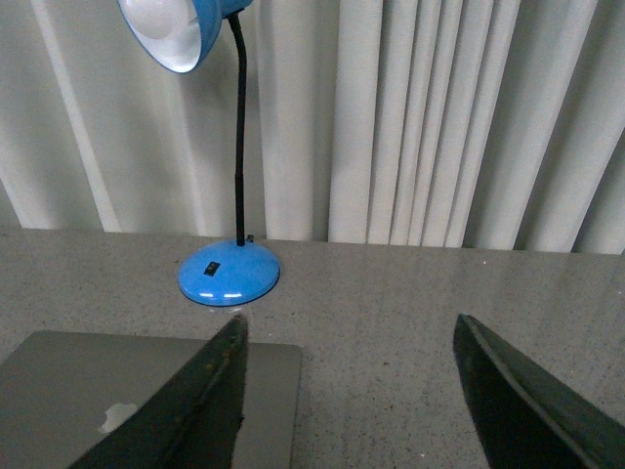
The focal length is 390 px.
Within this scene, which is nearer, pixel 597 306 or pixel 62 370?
pixel 62 370

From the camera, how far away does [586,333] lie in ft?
1.515

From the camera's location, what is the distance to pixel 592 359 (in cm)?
42.7

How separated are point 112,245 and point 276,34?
0.408 metres

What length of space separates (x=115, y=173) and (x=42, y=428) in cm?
38.1

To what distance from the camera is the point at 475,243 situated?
2.140 ft

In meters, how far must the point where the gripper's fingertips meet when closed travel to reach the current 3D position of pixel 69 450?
0.350

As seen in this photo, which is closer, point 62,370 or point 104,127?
point 62,370

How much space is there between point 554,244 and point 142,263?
644 mm

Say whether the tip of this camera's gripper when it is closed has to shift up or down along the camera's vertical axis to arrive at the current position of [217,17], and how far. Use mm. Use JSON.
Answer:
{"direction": "up", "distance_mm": 228}

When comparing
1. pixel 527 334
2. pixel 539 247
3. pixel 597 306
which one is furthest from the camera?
pixel 539 247

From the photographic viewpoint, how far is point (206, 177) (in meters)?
0.589

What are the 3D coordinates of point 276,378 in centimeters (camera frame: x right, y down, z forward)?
(-3.7, 14.1, 39.1)

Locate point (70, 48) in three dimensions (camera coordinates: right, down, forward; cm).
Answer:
(-30.9, -24.4, 49.1)

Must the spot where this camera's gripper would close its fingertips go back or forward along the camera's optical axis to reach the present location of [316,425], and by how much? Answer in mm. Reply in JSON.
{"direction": "forward", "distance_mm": 255}

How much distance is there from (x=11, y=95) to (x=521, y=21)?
2.286ft

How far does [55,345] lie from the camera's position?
16.80 inches

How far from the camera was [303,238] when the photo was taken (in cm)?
64.6

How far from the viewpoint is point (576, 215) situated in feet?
1.915

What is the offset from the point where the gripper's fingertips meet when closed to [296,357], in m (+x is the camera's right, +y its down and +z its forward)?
(-0.026, 0.104, 0.316)

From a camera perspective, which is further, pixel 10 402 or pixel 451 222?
pixel 451 222

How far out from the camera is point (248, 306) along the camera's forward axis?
1.633ft

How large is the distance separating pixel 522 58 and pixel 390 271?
1.075 feet

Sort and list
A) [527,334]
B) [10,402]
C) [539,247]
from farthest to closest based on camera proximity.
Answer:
[539,247] → [527,334] → [10,402]

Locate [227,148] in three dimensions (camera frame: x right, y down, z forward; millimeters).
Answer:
(-129, -136, 581)

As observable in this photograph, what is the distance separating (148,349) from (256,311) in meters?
0.131

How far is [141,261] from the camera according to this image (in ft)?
1.911
